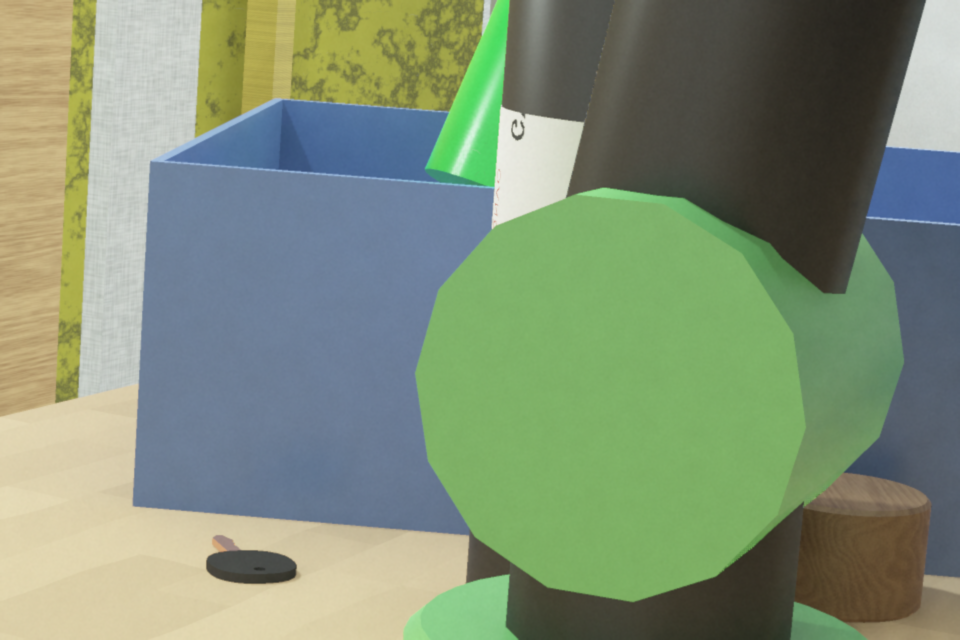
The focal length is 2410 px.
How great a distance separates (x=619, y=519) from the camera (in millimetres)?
552

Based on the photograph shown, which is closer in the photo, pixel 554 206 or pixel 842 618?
pixel 554 206

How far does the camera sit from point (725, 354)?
538mm

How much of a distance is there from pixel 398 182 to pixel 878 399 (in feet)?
0.813

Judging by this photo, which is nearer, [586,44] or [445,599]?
[445,599]

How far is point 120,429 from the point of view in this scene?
37.46 inches

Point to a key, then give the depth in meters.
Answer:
(248,564), 0.760 meters

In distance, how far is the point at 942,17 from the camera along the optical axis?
1.566m

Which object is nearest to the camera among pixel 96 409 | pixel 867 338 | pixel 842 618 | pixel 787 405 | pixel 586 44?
pixel 787 405

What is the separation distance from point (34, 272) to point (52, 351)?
0.058 metres

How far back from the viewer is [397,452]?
2.708ft

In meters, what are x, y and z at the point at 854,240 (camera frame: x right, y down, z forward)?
(0.089, -0.019, 0.575)

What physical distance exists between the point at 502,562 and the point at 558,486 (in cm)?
15.1

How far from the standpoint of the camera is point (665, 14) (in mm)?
552

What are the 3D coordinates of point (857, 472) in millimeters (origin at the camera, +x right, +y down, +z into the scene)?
(128, 52, 817)

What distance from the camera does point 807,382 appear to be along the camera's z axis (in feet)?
1.764

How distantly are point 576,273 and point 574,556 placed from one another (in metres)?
0.066

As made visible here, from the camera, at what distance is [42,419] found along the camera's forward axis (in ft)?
3.146
